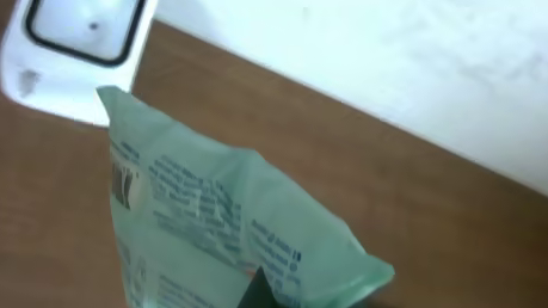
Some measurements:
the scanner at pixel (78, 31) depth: 0.31 m.
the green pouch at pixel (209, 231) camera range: 0.11 m.
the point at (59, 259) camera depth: 0.31 m.
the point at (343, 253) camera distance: 0.08 m.
